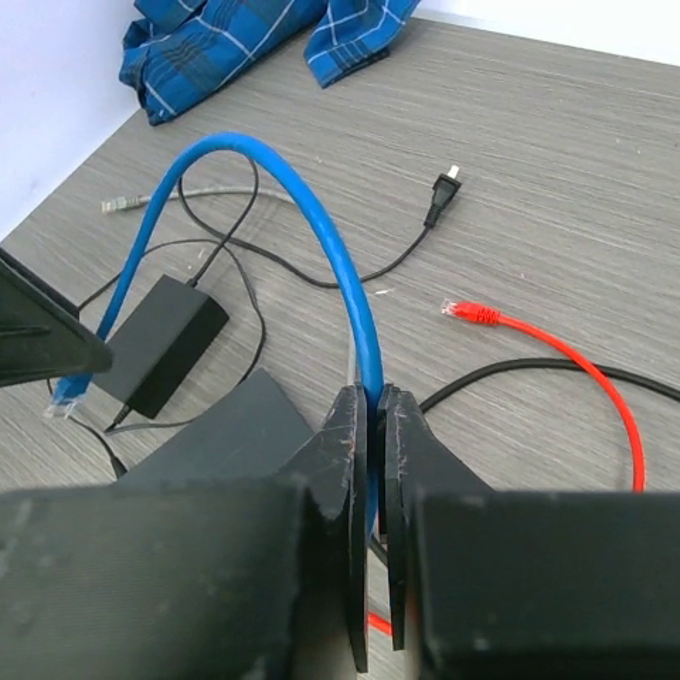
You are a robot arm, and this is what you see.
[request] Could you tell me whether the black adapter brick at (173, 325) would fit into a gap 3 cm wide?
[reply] no
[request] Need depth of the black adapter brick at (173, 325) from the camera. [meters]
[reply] 0.432 m
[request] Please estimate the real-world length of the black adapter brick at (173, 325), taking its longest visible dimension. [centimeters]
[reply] 10.3 cm
